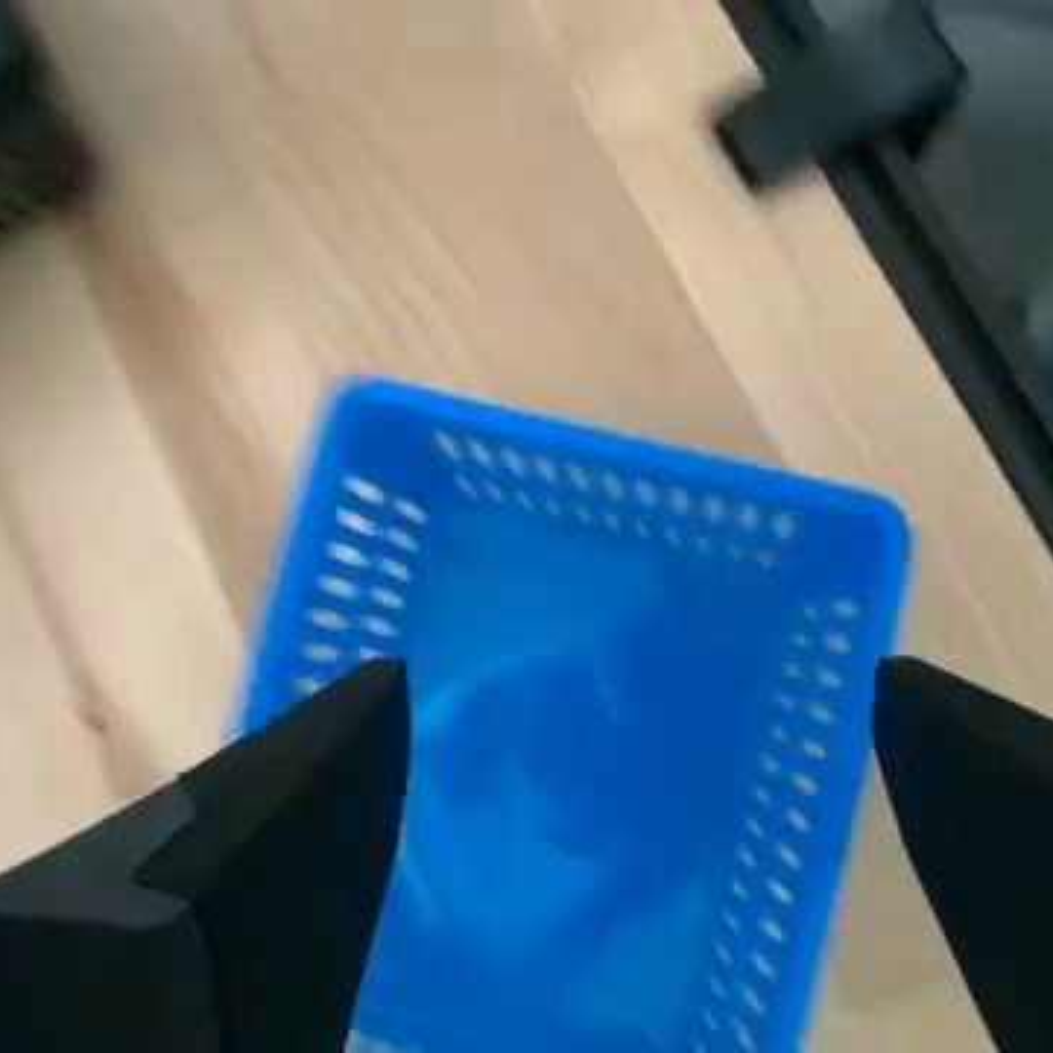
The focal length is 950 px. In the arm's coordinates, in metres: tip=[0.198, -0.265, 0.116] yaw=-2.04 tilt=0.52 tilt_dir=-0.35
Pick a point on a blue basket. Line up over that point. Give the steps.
Blue basket: pixel (627, 595)
Where the gripper would land: (631, 695)
Error right in the image ~ -0.001 m
Error up in the image ~ 0.025 m
Image right, in the arm's axes = (cos(yaw), sin(yaw)) = (cos(-2.04), sin(-2.04)) = (-0.452, -0.892)
Image up, in the arm's axes = (-sin(yaw), cos(yaw)) = (0.892, -0.452)
Move = error right * image right + error up * image up = -0.001 * (-0.452, -0.892) + 0.025 * (0.892, -0.452) = (0.023, -0.010) m
New position = tip + move = (0.198, -0.265) + (0.023, -0.010) = (0.221, -0.275) m
Length of the move = sqrt(0.023**2 + (-0.010)**2) = 0.025 m
Lined up before moving (within 0.02 m)? 0.025 >= 0.02, so no
